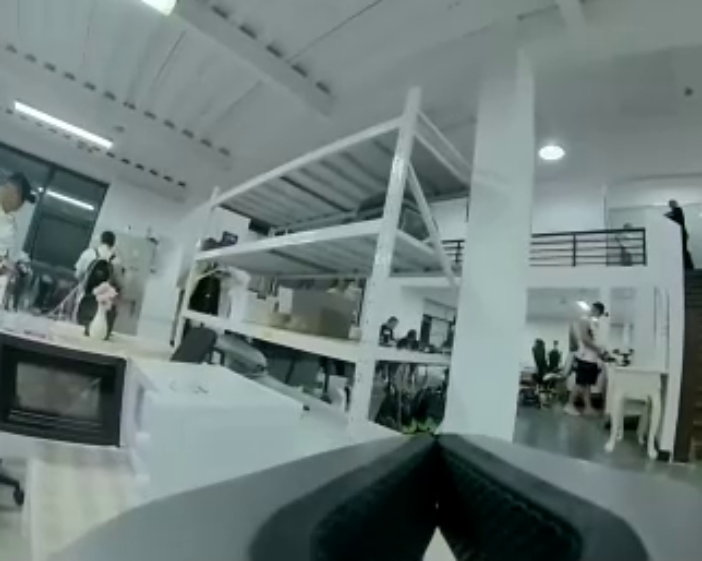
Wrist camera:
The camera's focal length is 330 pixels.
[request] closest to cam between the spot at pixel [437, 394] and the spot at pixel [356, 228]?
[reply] The spot at pixel [356, 228].
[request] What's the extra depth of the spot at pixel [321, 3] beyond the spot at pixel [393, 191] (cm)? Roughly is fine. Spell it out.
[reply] Sixty centimetres.
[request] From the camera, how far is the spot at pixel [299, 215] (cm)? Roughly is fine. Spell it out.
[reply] Two hundred thirty-nine centimetres.
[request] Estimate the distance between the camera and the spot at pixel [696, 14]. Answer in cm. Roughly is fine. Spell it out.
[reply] Seventy-one centimetres.
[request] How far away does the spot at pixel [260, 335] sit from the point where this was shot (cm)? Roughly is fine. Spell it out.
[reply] One hundred forty-three centimetres.
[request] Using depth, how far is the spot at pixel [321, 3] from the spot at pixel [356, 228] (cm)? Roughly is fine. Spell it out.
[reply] One hundred fifty-five centimetres.
